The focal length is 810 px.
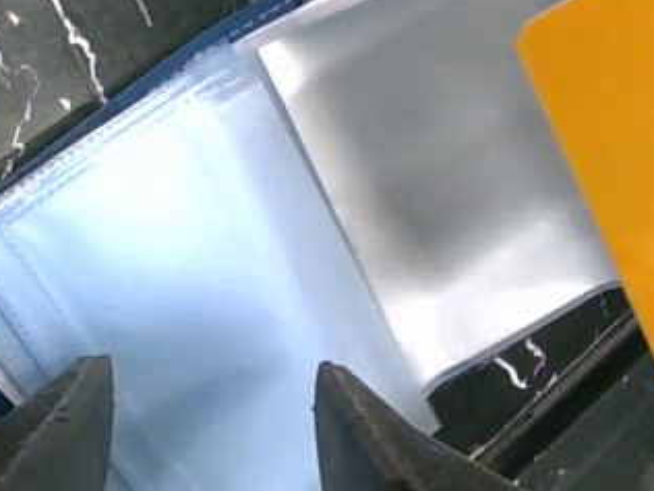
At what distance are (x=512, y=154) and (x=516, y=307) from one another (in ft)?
0.13

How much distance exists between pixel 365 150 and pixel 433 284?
0.124 ft

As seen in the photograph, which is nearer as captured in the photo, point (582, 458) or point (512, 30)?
point (512, 30)

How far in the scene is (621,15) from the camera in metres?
0.11

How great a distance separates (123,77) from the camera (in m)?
0.15

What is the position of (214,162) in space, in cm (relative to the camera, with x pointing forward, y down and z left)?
(15.0, -1.5, 2.1)

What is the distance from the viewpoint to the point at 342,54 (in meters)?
0.17

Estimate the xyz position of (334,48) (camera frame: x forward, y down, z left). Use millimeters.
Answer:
(164, -39, -1)

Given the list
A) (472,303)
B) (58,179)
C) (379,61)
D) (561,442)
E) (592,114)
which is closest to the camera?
(592,114)

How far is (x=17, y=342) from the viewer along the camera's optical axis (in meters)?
0.14

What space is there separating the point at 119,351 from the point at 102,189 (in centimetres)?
3.1

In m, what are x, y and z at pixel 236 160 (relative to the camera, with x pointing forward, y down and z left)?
(0.153, -0.016, 0.017)

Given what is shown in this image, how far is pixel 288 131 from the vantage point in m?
0.16

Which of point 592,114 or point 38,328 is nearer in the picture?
point 592,114

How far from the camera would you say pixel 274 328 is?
16.5cm

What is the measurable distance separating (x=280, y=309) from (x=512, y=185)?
0.06 meters

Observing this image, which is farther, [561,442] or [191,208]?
[561,442]

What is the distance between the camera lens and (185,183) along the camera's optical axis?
14.8 centimetres

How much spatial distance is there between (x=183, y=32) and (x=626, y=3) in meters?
0.08

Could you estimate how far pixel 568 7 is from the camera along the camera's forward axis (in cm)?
10.7

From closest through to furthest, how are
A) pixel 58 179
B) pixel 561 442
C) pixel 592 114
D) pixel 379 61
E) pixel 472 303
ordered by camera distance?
pixel 592 114, pixel 58 179, pixel 379 61, pixel 472 303, pixel 561 442

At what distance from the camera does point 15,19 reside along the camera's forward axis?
139 millimetres

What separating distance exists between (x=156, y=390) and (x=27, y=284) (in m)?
0.03
